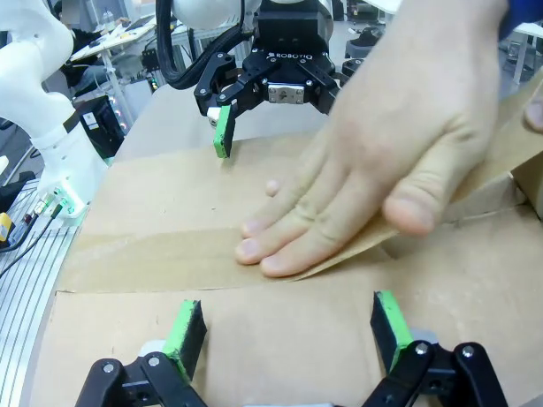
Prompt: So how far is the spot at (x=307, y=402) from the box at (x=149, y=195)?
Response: approximately 8 in

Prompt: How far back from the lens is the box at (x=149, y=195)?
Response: approximately 10 in

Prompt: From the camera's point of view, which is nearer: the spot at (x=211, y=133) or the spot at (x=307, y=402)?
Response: the spot at (x=307, y=402)

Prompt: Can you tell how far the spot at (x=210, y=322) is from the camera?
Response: approximately 6 in

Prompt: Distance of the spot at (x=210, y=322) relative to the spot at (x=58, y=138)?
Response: approximately 22 in

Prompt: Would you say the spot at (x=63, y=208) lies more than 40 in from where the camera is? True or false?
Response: false

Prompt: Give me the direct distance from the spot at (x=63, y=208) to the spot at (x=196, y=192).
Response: approximately 20 in

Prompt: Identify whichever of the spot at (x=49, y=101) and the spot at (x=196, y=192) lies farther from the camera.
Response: the spot at (x=49, y=101)

